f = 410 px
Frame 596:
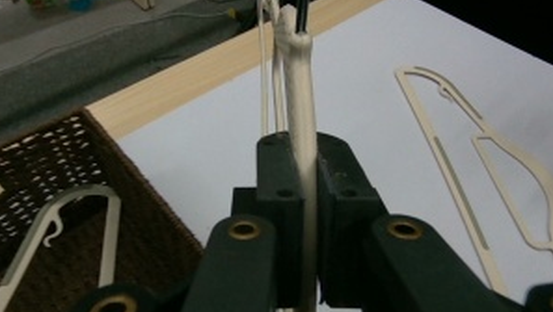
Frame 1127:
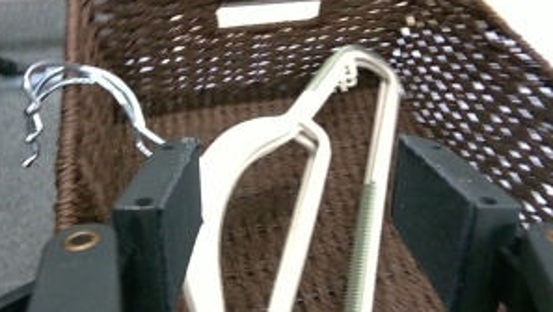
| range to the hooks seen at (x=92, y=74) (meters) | 0.188 |
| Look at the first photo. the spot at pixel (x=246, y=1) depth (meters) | 1.908 |
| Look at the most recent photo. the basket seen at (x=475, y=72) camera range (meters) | 0.280 |
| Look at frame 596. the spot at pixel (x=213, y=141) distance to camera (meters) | 0.479 |
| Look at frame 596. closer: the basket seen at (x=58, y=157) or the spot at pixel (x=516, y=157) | basket seen at (x=58, y=157) |
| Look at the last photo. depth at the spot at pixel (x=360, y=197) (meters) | 0.303 |
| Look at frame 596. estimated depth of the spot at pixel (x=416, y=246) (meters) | 0.069 |
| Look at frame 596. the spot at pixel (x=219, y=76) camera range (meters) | 0.581 |
